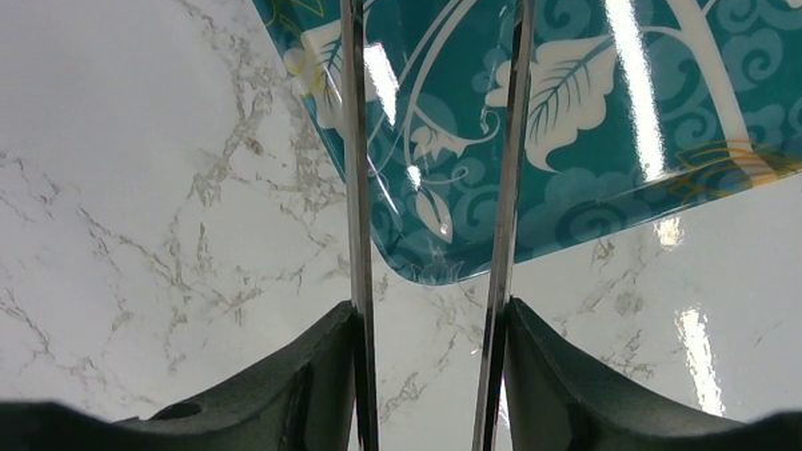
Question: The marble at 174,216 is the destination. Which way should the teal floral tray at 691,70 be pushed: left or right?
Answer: Left

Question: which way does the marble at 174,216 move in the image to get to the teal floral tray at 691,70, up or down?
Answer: Up

